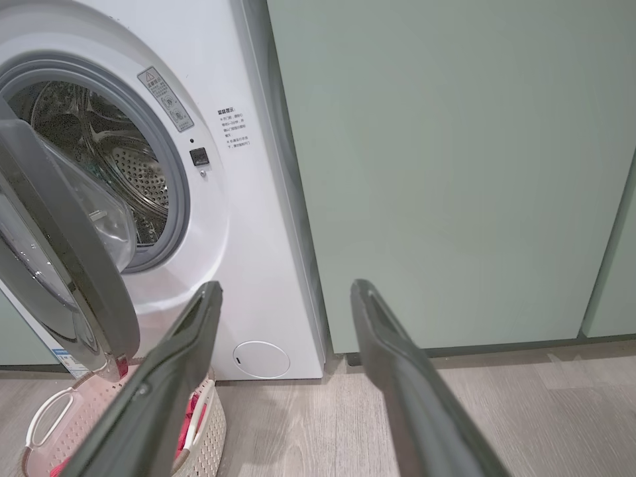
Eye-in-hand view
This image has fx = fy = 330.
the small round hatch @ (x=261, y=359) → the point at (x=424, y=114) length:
0.505 m
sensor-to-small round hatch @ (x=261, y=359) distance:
0.627 m
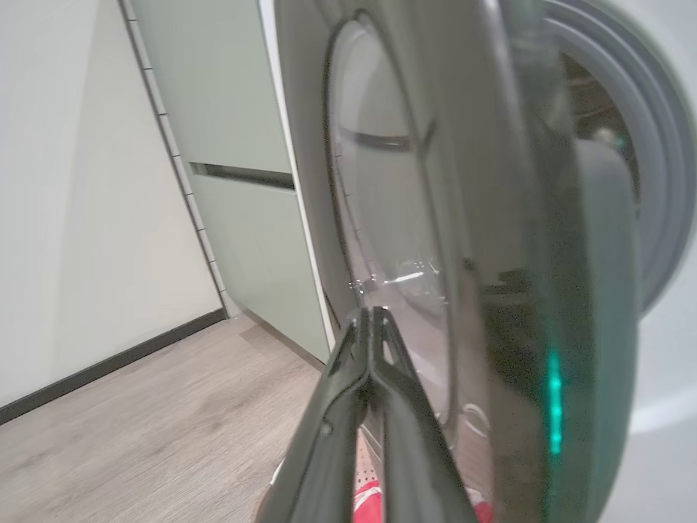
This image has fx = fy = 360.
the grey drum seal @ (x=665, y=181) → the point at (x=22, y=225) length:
1.182 m
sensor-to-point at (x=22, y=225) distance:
0.871 m
